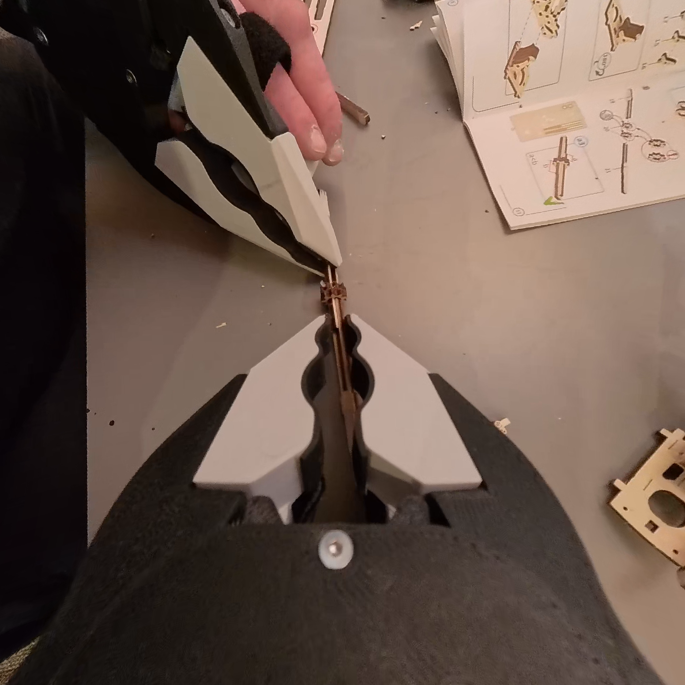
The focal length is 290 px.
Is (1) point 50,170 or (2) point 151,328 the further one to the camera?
(1) point 50,170

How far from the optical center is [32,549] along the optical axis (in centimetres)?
16.5

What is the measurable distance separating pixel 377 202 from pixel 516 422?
0.146 metres

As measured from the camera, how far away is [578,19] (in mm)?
177

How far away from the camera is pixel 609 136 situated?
0.598 feet

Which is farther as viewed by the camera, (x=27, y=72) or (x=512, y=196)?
(x=27, y=72)

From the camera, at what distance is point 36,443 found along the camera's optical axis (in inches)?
6.14

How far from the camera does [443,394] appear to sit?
87mm

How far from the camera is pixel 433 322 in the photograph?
159 mm

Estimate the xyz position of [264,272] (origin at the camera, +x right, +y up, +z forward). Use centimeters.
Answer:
(-4.6, 4.2, 17.5)

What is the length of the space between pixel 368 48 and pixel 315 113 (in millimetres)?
136

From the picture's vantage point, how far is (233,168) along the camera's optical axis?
6.01 inches

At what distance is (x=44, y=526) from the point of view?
165mm

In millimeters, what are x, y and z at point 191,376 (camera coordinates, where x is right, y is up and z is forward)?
(-82, -18, 159)

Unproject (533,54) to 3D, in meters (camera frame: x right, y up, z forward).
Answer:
(0.116, 0.176, 0.182)

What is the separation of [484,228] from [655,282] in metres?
0.091

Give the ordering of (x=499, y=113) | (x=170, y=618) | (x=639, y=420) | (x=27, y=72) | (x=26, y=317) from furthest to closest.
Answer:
(x=27, y=72)
(x=499, y=113)
(x=26, y=317)
(x=639, y=420)
(x=170, y=618)

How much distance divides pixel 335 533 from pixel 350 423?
94 millimetres

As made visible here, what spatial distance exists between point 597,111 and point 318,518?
0.939 ft

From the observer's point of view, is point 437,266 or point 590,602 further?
point 437,266

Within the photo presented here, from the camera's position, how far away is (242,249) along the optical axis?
0.180 m

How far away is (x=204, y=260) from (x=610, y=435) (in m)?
0.233

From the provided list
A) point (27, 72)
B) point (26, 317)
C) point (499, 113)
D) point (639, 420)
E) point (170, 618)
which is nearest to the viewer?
point (170, 618)
